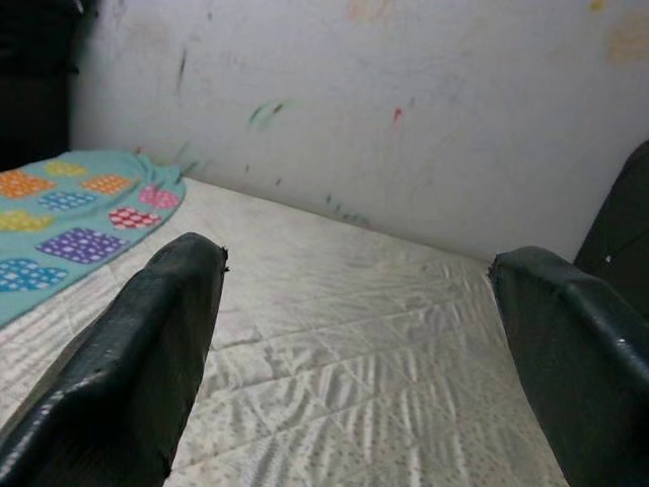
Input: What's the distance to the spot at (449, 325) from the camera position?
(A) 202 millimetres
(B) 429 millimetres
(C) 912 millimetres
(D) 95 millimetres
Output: C
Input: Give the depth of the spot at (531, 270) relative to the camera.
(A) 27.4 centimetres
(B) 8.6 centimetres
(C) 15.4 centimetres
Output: B
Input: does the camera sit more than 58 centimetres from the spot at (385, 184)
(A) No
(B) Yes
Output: B
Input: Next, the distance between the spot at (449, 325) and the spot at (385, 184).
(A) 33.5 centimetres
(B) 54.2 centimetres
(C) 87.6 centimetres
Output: B
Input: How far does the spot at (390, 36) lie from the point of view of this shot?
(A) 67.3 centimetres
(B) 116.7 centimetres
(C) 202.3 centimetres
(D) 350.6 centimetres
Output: B
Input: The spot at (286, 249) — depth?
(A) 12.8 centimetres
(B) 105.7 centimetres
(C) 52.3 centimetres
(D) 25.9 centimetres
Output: B
